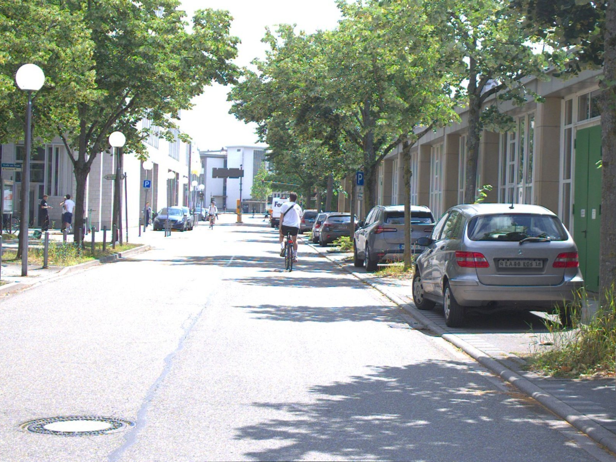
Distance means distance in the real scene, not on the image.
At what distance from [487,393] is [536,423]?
1605 mm

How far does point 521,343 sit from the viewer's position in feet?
48.8

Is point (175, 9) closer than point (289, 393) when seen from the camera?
No

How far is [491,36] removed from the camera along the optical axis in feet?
71.1

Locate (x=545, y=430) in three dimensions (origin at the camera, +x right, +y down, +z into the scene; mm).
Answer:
(1654, 1380, 9209)

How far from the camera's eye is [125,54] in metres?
39.0

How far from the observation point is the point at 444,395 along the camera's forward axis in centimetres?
1079

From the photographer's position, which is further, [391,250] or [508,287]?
[391,250]

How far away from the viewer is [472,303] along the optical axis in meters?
17.0

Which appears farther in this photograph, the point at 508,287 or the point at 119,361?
the point at 508,287

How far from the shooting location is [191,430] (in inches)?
345

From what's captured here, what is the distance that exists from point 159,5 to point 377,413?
3125cm

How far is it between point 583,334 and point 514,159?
2554cm

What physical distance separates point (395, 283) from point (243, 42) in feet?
52.6

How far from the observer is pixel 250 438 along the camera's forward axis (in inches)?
333

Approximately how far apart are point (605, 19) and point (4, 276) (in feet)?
43.8

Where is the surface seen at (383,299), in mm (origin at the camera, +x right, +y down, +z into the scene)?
(1245, 1133, 21883)

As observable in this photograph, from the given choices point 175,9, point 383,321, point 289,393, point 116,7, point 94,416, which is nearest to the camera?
point 94,416

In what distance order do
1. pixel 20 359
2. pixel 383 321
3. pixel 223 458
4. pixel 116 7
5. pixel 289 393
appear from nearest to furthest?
1. pixel 223 458
2. pixel 289 393
3. pixel 20 359
4. pixel 383 321
5. pixel 116 7

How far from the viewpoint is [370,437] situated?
28.5 feet

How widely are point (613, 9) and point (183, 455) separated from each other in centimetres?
822

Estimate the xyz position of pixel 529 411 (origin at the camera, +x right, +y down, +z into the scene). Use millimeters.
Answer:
(1710, 1379, 10178)

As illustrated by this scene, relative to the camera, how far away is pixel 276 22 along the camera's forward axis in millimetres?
41033
